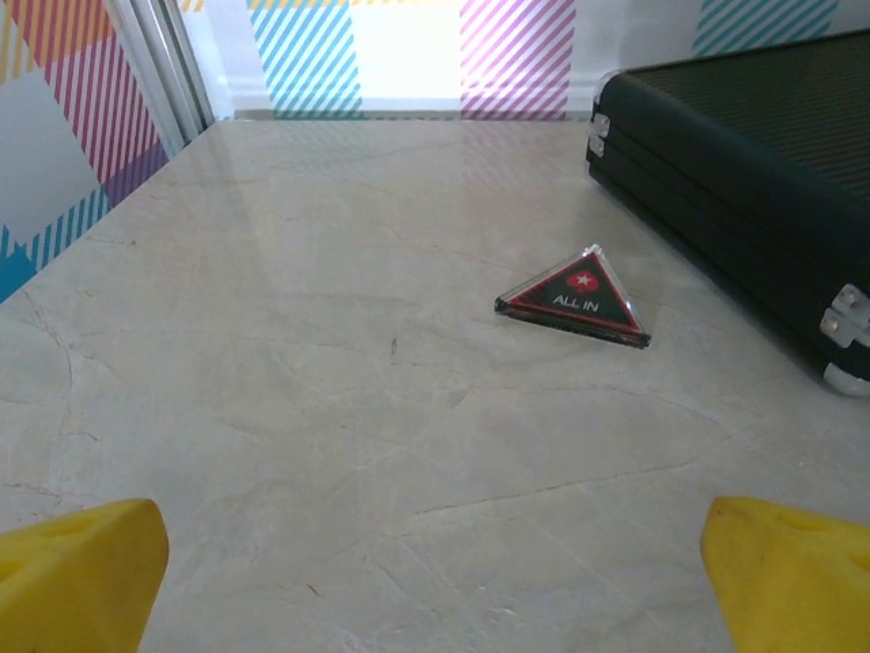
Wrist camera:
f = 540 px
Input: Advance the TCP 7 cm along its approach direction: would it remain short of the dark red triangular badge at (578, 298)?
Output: Yes
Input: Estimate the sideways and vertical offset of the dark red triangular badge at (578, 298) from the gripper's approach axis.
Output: Right: 6.9 cm / down: 2.3 cm
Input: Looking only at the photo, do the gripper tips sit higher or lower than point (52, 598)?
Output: Higher
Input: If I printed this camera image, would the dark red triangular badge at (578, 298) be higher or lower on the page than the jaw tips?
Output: Higher
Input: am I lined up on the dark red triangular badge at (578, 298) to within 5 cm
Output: No
